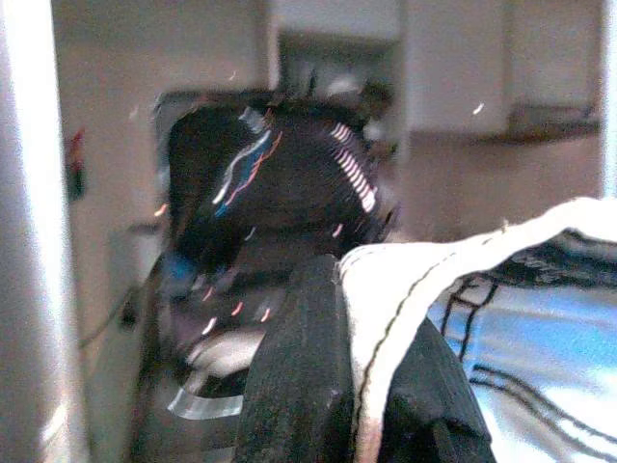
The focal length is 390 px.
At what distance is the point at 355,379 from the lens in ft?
0.20

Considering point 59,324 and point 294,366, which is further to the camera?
point 59,324

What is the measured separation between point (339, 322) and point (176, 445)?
1.281 feet

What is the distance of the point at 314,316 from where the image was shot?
0.07 meters

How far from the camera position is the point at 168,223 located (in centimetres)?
69.5

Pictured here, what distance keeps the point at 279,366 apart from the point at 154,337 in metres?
0.53

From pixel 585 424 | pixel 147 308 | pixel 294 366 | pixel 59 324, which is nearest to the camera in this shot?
pixel 294 366

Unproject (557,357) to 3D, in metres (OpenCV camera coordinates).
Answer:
(0.060, 0.030, 0.094)

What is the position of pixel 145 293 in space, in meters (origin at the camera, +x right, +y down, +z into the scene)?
(-0.285, 0.106, 0.672)

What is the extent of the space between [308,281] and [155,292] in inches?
26.69

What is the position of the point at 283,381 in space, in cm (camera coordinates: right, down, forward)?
(-0.4, 2.4, 6.2)

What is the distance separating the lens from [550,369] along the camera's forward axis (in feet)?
0.31

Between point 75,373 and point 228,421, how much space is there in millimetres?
186

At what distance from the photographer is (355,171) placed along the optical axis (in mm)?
822

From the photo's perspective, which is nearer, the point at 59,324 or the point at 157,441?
the point at 59,324

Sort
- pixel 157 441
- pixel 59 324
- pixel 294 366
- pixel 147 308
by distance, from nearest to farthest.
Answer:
pixel 294 366, pixel 59 324, pixel 157 441, pixel 147 308

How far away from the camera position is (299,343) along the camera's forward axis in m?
0.07

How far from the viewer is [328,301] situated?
0.235ft

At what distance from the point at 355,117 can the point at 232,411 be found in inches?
25.13

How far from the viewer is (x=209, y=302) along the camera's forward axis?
0.74 meters

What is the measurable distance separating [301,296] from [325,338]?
0.043ft

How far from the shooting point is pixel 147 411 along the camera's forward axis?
1.296 feet
